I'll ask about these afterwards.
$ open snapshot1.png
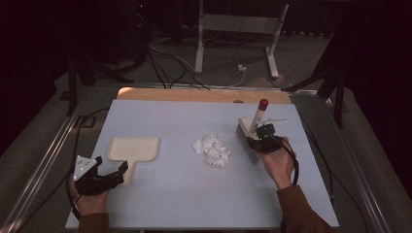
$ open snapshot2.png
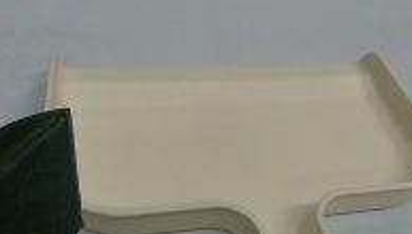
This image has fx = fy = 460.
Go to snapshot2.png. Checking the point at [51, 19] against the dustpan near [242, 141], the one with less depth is the dustpan near [242, 141].
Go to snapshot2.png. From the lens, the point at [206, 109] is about 23 centimetres away.
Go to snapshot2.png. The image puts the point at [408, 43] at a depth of 30 centimetres.
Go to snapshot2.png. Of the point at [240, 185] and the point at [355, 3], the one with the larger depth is the point at [355, 3].
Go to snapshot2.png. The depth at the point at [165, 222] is 18 centimetres.
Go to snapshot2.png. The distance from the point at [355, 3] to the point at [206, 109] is 17 centimetres.
